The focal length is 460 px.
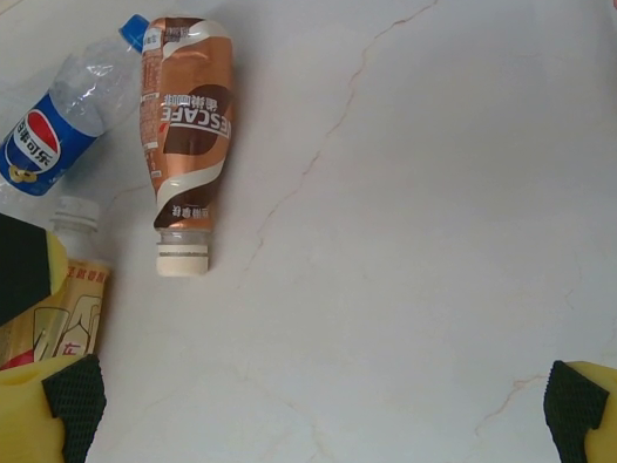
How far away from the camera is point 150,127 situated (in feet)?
0.94

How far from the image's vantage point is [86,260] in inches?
12.70

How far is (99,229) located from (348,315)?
0.775 ft

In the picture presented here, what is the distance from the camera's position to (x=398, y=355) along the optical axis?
9.21 inches

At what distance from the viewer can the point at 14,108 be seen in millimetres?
500

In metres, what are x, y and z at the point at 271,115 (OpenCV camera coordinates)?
(-0.025, -0.079, 0.310)

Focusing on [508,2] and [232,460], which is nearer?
[508,2]

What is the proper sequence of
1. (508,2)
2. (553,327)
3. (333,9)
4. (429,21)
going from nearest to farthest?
(553,327) → (508,2) → (429,21) → (333,9)

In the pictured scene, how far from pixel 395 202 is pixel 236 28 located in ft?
0.65

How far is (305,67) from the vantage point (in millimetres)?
304

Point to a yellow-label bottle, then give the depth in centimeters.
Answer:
(62, 306), 30.7 centimeters

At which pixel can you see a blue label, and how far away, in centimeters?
(58, 129), 35.8 centimeters

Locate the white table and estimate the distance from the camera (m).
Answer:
(438, 230), 0.236 m

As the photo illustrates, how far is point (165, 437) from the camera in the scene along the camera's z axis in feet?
0.98

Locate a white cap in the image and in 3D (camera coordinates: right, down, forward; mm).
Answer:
(183,260), at (-77, 18, 287)

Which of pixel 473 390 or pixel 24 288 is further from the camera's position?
pixel 24 288

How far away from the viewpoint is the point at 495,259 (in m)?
0.22

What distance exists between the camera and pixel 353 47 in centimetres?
28.7

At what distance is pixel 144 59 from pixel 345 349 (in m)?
0.22

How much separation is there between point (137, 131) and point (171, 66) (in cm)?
11.3

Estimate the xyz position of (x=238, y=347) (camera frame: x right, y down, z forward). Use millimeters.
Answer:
(-43, 71, 285)
